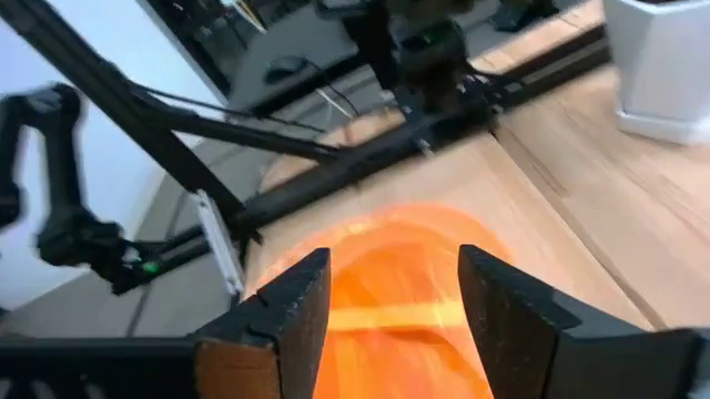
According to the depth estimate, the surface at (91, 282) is 269.1 cm from the camera.
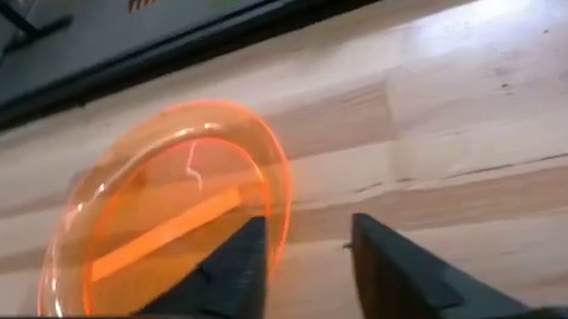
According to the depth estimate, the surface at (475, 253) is 14.6 cm from the camera.
